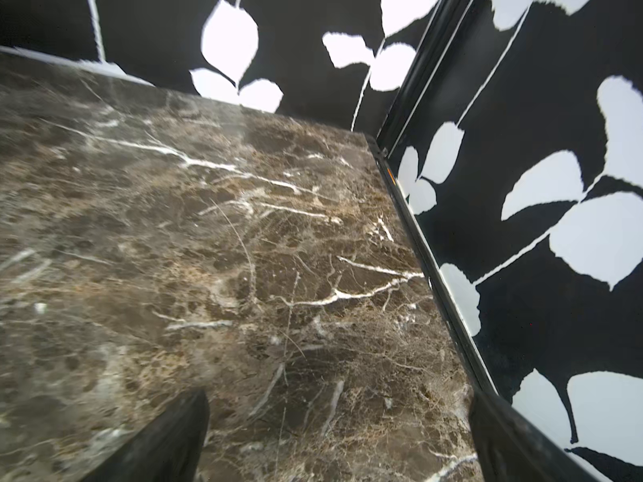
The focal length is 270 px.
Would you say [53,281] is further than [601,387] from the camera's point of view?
No

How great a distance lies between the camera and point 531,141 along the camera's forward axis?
1.008ft

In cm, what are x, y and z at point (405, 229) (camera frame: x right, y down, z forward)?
(12.5, -1.4, 39.0)

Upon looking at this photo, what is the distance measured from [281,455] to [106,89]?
444 mm

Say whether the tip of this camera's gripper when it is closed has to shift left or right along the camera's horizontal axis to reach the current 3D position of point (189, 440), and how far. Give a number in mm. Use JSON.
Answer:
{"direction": "left", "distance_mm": 47}

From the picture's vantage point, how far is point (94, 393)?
0.184 metres

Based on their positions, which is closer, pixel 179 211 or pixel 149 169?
pixel 179 211

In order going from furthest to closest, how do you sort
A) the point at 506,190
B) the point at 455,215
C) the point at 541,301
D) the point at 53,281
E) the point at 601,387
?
the point at 455,215, the point at 506,190, the point at 541,301, the point at 601,387, the point at 53,281

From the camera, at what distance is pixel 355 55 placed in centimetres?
45.3

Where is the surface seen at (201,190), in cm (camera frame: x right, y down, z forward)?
(-13.4, -5.3, 31.6)

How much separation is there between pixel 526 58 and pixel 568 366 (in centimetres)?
33.2

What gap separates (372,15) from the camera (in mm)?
417

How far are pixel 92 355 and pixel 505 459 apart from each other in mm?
245

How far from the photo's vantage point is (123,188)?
0.937 feet

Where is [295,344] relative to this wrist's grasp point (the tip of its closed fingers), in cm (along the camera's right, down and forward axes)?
(-2.9, 3.4, 14.8)

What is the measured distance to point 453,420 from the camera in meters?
0.241

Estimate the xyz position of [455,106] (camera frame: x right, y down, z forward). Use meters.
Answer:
(0.212, -0.196, 0.417)

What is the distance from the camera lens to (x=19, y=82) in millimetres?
329

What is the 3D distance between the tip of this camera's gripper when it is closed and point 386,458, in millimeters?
165

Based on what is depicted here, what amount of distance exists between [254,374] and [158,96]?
1.238 feet

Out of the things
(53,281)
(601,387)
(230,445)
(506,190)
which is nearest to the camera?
(230,445)

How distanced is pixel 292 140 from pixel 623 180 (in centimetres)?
38.8

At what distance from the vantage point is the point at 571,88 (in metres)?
0.272

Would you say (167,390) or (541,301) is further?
(541,301)

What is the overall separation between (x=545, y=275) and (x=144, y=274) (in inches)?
15.89

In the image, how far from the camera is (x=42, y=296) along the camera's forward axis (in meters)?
0.208

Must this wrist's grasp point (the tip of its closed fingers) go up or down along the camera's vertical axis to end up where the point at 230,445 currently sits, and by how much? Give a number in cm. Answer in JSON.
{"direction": "down", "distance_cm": 7.9}
